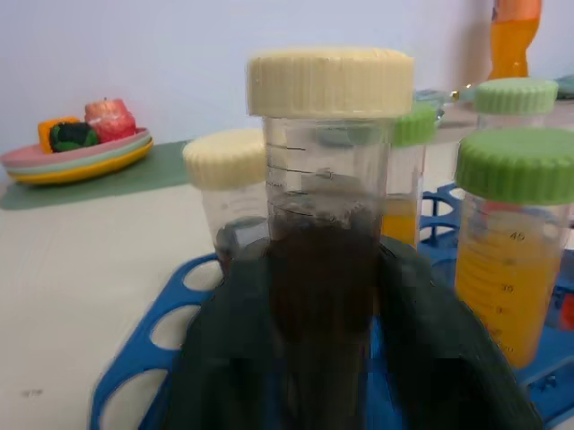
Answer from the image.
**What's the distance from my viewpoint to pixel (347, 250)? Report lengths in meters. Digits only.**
0.079

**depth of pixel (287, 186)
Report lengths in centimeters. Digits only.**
7.8

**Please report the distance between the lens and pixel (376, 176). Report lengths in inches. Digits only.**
3.1

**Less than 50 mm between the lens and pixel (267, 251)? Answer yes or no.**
No.

